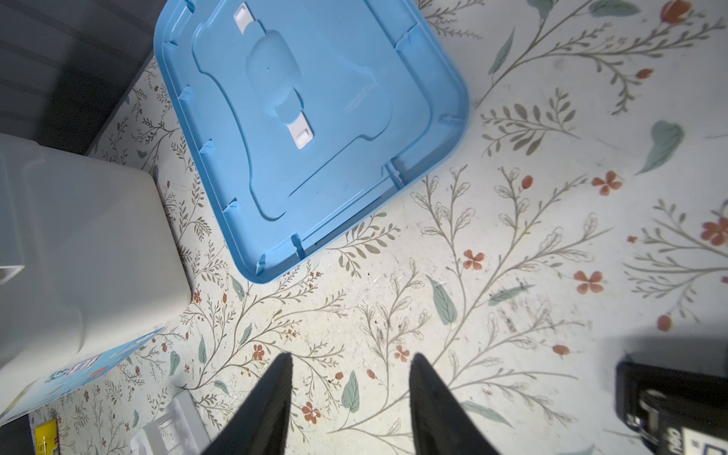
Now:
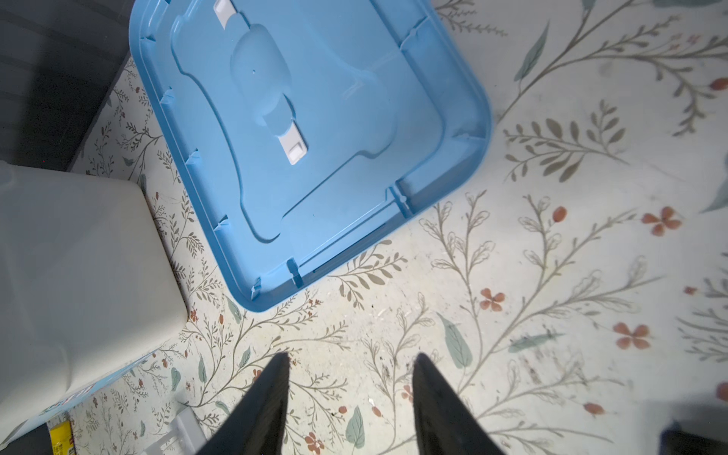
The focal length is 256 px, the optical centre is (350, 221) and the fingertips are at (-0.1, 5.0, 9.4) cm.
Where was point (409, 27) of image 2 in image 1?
[403, 31]
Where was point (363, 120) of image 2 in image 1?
[363, 109]
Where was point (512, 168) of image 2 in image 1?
[488, 145]
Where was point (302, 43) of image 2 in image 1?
[312, 46]
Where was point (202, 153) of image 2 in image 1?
[215, 142]
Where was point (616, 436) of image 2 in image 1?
[580, 373]
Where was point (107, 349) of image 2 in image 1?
[118, 317]
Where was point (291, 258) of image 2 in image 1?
[295, 233]
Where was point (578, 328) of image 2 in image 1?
[545, 278]
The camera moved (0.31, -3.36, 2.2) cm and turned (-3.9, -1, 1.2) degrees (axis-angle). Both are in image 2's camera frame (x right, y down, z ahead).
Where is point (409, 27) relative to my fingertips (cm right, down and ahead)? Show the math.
Same point in image 1: (403, 31)
Lens distortion: small, but non-square pixels can throw off triangulation
Depth ≈ 16.0 cm
Right of the camera ≈ 3.7 cm
Down from the camera ≈ -11.5 cm
Offset = (right, down, depth) − fingertips = (3.7, -11.5, 16.0) − (-0.1, 5.0, 9.4) = (3.8, -16.5, 6.6) cm
Is that point where the fingertips would close? no
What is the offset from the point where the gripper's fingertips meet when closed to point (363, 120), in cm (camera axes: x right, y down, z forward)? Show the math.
Same point in image 1: (363, 109)
Lens distortion: small
Without the rotation = (363, 109) rotated by (3.9, 1, -1.2) degrees = (365, 87)
Disparity in y = 87 − 120 = -33 px
Pixels from centre = 87 − 221 = -134 px
Depth = (focal length × move down − pixels from centre × move ahead) ÷ disparity = (256 × (-3.36) − (-134) × 2.2) ÷ (-33) = (-860.16 − (-294.8)) ÷ (-33) = -565.36 ÷ (-33) = 17.1 cm
Right of the camera ≈ 0.9 cm
Down from the camera ≈ -6.3 cm
Offset = (right, down, depth) − fingertips = (0.9, -6.3, 17.1) − (-0.1, 5.0, 9.4) = (1.0, -11.3, 7.7) cm
Is that point where the fingertips would close? no
